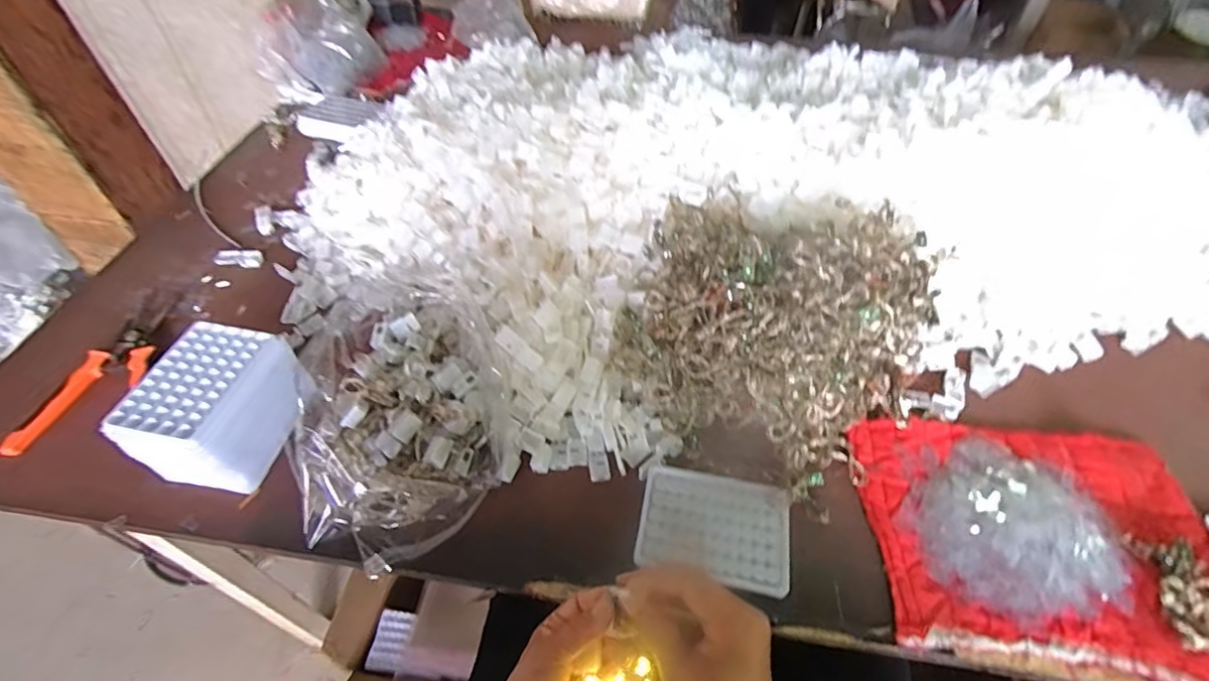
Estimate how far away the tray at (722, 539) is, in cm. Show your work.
Endpoints: (640, 518), (790, 548)
True size ~ 13.6 cm
Size in the image = sqrt((790 - 640)**2 + (548 - 518)**2) = 153 px
Focal length ~ 560 px
Distance = focal length * true size / size in the image = 560 * 13.6 / 153 = 49.8 cm
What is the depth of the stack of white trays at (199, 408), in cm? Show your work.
Endpoints: (259, 331), (164, 480)
True size ~ 16.9 cm
Size in the image = sqrt((259 - 164)**2 + (480 - 331)**2) = 177 px
Distance = focal length * true size / size in the image = 560 * 16.9 / 177 = 53.5 cm
